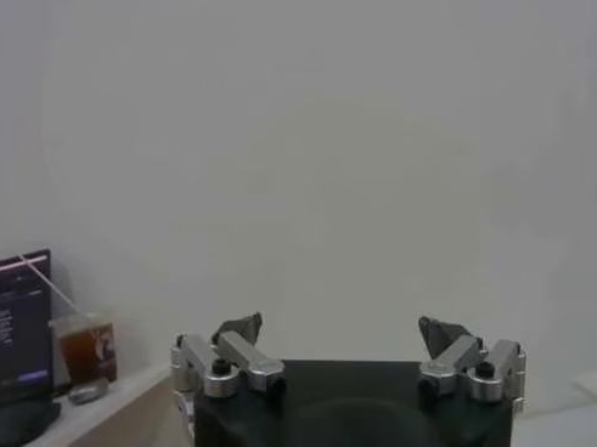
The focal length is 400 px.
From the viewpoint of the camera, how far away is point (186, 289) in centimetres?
71.0

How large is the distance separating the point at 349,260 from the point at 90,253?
46.5cm

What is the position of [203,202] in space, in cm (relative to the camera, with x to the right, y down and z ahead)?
(-16.2, -3.6, 70.2)

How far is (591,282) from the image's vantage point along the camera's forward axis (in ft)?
1.933

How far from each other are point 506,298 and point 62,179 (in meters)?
0.795

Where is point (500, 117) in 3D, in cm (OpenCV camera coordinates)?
(32.1, -16.9, 61.3)

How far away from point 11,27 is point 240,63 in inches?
17.08

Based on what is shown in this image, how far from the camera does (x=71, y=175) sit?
748mm

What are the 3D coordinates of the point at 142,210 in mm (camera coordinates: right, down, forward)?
(-272, -22, 723)

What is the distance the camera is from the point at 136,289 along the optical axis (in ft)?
2.386

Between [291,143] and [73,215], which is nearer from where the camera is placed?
[291,143]

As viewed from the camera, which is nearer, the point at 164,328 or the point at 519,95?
the point at 519,95

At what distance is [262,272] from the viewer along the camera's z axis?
685mm

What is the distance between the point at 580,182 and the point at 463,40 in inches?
11.45

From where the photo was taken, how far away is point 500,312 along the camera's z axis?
615mm

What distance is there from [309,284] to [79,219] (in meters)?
0.433

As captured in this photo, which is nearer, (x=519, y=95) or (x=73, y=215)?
(x=519, y=95)

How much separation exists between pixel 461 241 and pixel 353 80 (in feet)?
1.035

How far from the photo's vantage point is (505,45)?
0.611m

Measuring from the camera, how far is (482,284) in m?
0.619

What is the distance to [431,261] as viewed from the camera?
63.3 cm
